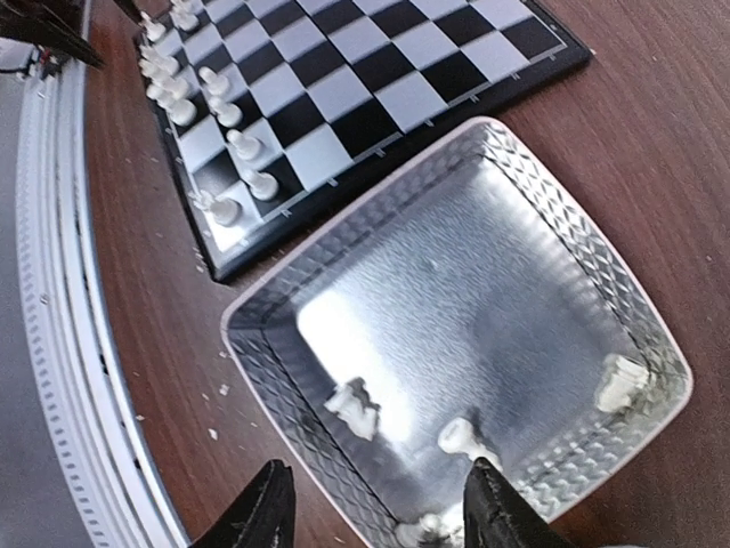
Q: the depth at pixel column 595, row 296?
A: 0.189 meters
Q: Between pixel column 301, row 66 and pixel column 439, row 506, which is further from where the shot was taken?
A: pixel column 301, row 66
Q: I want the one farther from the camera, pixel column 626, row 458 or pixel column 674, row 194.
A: pixel column 674, row 194
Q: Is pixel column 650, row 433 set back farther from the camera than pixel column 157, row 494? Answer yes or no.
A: no
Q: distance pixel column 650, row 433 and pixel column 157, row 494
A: 0.316 meters
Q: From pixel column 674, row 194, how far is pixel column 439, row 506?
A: 0.236 meters
